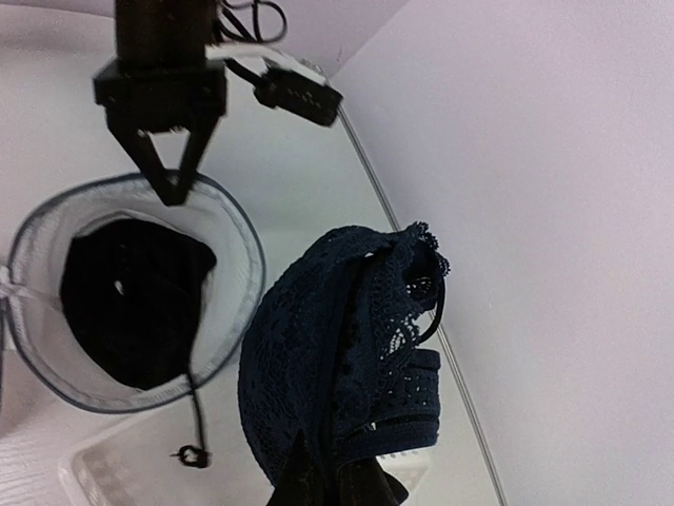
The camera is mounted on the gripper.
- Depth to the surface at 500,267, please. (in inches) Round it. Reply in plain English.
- Depth: 22 inches.
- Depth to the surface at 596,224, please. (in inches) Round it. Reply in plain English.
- Depth: 18 inches.
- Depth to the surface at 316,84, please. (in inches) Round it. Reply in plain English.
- Depth: 8 inches.
